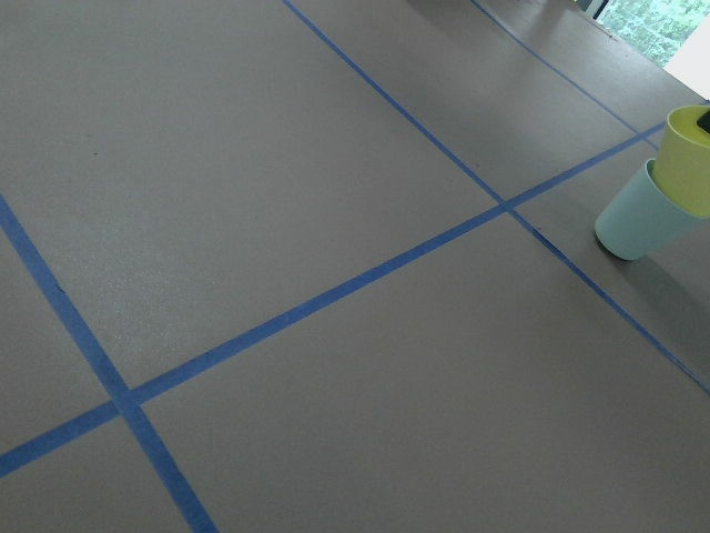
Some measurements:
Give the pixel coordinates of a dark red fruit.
I don't see the dark red fruit anywhere in the frame.
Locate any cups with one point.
(665, 188)
